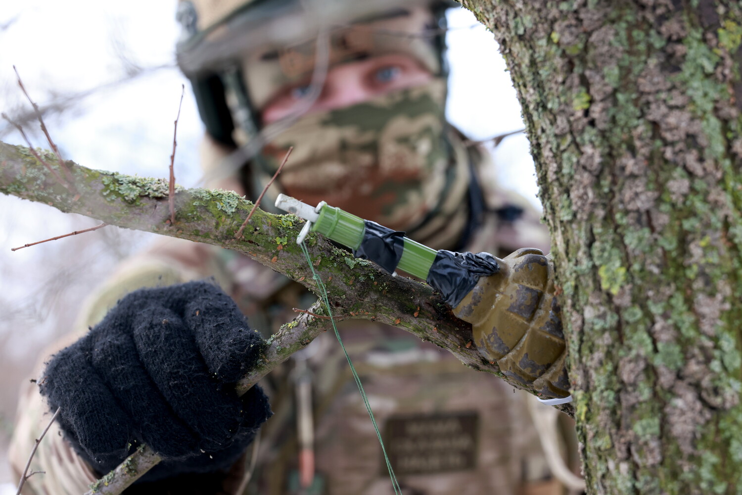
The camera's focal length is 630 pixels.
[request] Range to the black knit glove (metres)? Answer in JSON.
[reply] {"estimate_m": 0.291}
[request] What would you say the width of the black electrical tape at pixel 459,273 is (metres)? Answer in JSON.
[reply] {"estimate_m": 0.019}
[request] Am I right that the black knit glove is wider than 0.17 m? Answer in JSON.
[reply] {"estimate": false}
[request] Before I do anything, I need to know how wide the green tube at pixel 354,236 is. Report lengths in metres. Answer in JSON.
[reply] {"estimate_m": 0.013}
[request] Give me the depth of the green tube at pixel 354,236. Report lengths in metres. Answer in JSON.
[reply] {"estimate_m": 0.261}
